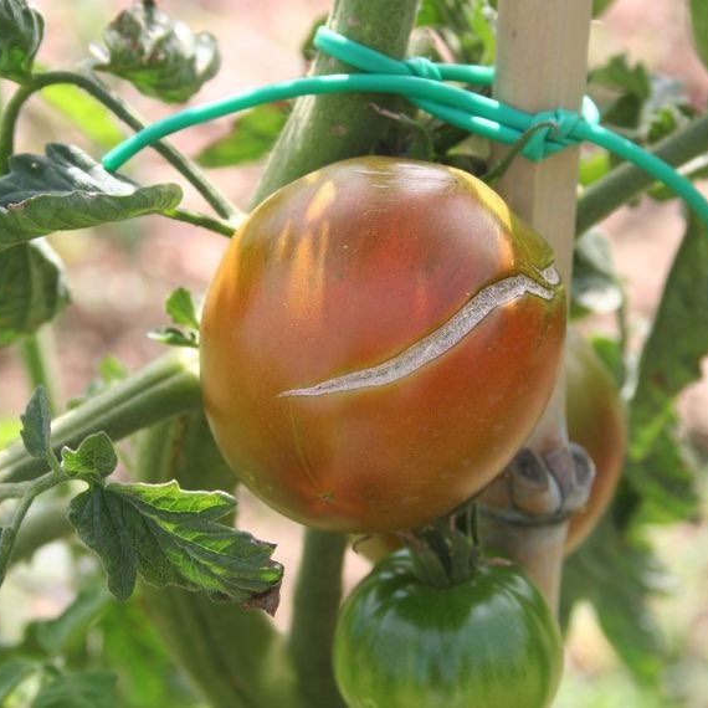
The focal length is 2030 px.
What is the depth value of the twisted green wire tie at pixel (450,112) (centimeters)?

40.9 cm

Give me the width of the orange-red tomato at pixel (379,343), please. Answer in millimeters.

69 mm

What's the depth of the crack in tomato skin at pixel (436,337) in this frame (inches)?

14.2 in

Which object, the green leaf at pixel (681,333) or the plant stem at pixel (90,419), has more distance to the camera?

the green leaf

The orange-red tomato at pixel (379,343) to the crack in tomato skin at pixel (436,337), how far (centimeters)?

1.1 cm

